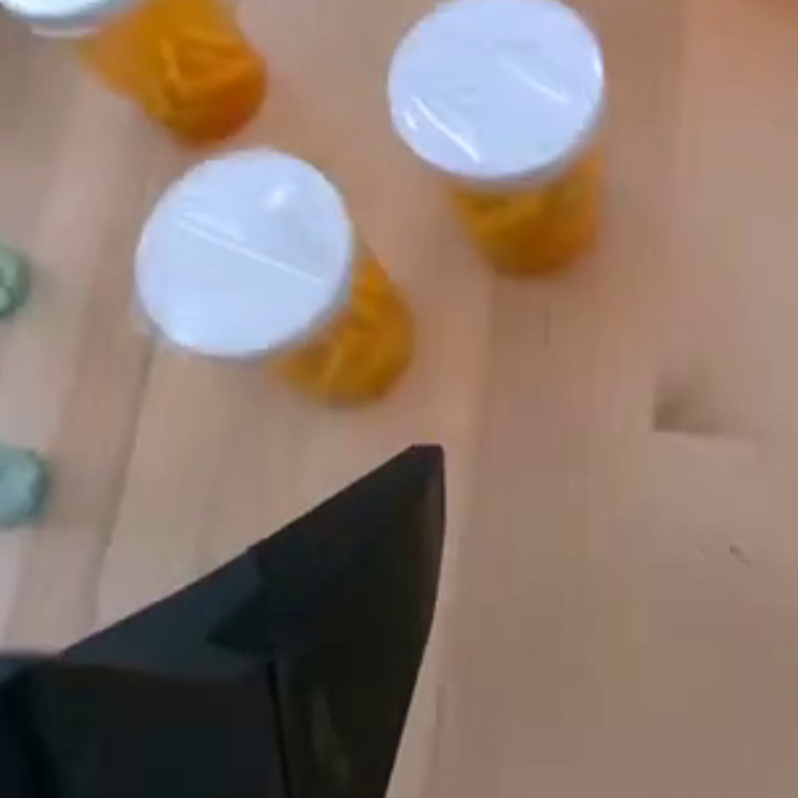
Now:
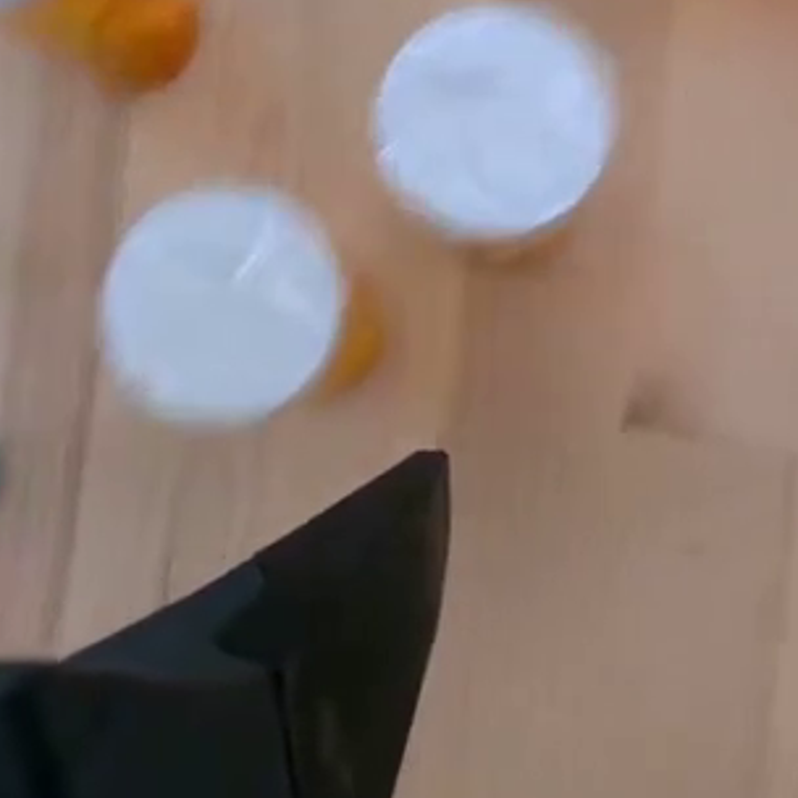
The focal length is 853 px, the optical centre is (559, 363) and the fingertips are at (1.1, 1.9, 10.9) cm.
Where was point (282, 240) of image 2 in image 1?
[299, 183]
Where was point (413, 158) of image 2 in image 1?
[421, 111]
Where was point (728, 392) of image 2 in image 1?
[758, 393]
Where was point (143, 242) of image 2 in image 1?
[177, 198]
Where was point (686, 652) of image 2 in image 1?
[729, 666]
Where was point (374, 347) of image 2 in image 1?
[403, 354]
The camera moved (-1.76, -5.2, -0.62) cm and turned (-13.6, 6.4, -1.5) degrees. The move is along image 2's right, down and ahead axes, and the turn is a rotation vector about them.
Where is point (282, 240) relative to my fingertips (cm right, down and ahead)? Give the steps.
In image 1: (299, 183)
Lens distortion: small
With the camera's turn undone = (299, 183) rotated by (13.6, -6.4, 1.5) degrees = (170, -67)
Parallax in y = -67 - 240 = -307 px
Pixels from centre = -67 - 363 = -430 px
Depth = (focal length * move down - pixels from centre * move ahead) / parallax = (853 * (-5.2) - (-430) * (-0.62)) / (-307) = (-4435.6 - 266.6) / (-307) = -4702.2 / (-307) = 15.3 cm
Right of the camera = (x - centre x) * depth / focal length = (282 - 559) * 15.3 / 853 = -5.0 cm
Down from the camera = (y - centre y) * depth / focal length = (240 - 363) * 15.3 / 853 = -2.2 cm
From the fingertips = (right, down, depth) - fingertips = (-5.0, -2.2, 15.3) - (1.1, 1.9, 10.9) = (-6.1, -4.1, 4.4) cm
Is that point where the fingertips would close? no
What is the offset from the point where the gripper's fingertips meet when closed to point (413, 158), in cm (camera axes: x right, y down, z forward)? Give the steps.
In image 1: (421, 111)
Lens distortion: small
With the camera's turn undone = (421, 111) rotated by (13.6, -6.4, 1.5) degrees = (310, -147)
Parallax in y = -147 - 158 = -305 px
Pixels from centre = -147 - 363 = -510 px
Depth = (focal length * move down - pixels from centre * move ahead) / parallax = (853 * (-5.2) - (-510) * (-0.62)) / (-305) = (-4435.6 - 316.2) / (-305) = -4751.8 / (-305) = 15.6 cm
Right of the camera = (x - centre x) * depth / focal length = (413 - 559) * 15.6 / 853 = -2.7 cm
Down from the camera = (y - centre y) * depth / focal length = (158 - 363) * 15.6 / 853 = -3.7 cm
From the fingertips = (right, down, depth) - fingertips = (-2.7, -3.7, 15.6) - (1.1, 1.9, 10.9) = (-3.8, -5.6, 4.7) cm
Is that point where the fingertips would close? no
